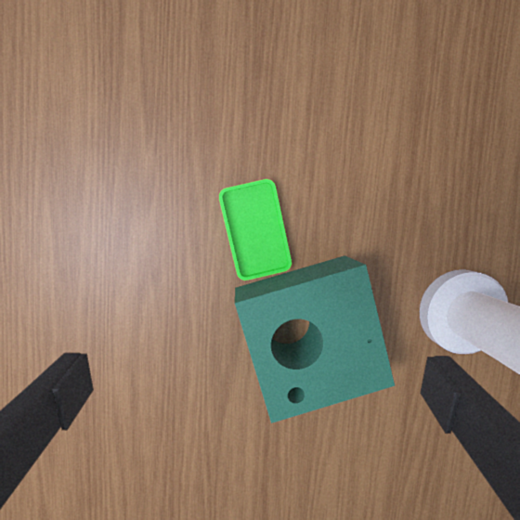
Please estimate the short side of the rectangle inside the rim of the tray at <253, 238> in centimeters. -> 5 centimetres
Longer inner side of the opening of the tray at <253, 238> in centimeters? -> 9 centimetres
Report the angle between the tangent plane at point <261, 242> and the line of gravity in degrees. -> 90 degrees
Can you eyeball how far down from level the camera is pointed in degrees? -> 81 degrees
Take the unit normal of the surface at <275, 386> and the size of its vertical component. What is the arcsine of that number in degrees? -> 90 degrees
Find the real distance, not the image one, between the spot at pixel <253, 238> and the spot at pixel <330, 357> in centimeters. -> 14 centimetres
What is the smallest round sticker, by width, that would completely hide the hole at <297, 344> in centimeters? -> 5 centimetres
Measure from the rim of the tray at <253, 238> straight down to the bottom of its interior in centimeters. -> 1 centimetre
